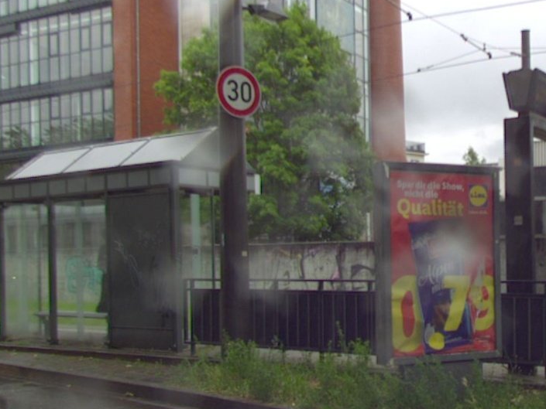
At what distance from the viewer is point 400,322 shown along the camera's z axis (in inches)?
275

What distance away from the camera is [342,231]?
33.5 meters

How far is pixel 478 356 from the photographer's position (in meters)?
7.14

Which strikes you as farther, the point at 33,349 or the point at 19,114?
the point at 19,114

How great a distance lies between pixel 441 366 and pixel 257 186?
5832mm

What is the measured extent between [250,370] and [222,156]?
4198 mm

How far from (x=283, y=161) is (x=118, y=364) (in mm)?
22035

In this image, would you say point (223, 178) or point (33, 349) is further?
point (33, 349)

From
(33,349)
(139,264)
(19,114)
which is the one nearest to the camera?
(139,264)

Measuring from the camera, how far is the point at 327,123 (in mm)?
32728

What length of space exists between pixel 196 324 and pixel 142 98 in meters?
31.3

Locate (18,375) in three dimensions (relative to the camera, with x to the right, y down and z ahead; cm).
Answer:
(-344, 231, 1122)

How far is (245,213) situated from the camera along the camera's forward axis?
31.8 meters

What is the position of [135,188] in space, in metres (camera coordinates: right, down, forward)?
(-1.89, -0.21, 11.43)

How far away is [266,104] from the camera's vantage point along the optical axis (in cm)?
958

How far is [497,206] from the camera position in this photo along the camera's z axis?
7.36 metres

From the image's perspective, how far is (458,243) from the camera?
7252mm

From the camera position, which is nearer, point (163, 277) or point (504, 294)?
point (504, 294)

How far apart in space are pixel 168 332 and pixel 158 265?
0.91 metres

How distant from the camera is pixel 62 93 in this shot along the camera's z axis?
42.5 metres

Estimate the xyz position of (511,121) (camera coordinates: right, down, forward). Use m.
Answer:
(2.48, -0.85, 7.84)

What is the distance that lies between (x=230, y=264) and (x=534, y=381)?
1620 centimetres

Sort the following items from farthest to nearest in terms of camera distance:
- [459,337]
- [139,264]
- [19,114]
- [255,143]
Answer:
[19,114] > [255,143] > [139,264] > [459,337]
